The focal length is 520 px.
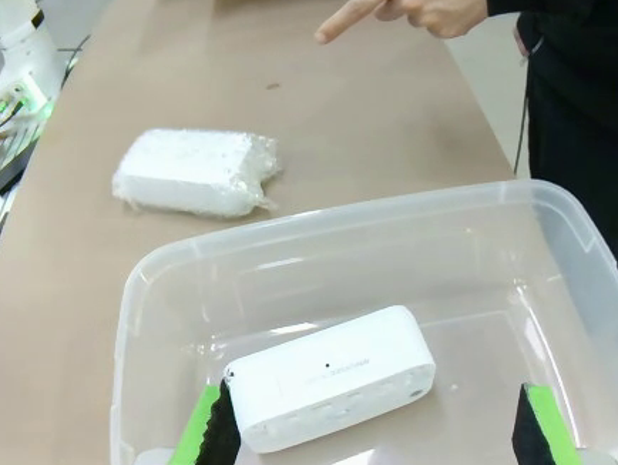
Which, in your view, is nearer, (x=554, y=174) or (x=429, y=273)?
(x=429, y=273)

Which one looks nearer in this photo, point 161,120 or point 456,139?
point 456,139

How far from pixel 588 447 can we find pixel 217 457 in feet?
1.021

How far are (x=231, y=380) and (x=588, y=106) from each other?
0.531 m

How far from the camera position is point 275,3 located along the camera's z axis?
83.2 cm

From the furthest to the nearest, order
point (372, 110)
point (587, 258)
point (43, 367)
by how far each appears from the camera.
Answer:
1. point (372, 110)
2. point (43, 367)
3. point (587, 258)

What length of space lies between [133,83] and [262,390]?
0.584 m

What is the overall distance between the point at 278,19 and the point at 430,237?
55.5 cm

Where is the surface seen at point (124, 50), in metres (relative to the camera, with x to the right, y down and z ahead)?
(-0.322, -0.314, 0.817)

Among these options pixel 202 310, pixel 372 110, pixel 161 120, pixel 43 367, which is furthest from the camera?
pixel 161 120

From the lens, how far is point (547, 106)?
64.9cm

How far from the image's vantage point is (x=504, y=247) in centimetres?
38.9

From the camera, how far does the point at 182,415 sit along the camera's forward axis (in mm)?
382

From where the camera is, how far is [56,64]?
0.998 m

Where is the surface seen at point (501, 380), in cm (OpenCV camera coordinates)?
(14.6, 11.2, 36.3)

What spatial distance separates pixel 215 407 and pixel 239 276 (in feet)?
0.849

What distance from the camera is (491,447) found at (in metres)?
0.331

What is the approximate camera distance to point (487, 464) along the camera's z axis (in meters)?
0.323

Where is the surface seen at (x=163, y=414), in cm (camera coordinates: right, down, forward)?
(-10.4, 12.6, 33.8)

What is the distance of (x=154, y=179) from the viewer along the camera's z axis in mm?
495

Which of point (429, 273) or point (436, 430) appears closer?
point (436, 430)

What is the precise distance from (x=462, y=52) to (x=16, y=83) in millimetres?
1924

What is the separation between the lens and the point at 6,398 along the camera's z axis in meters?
0.415
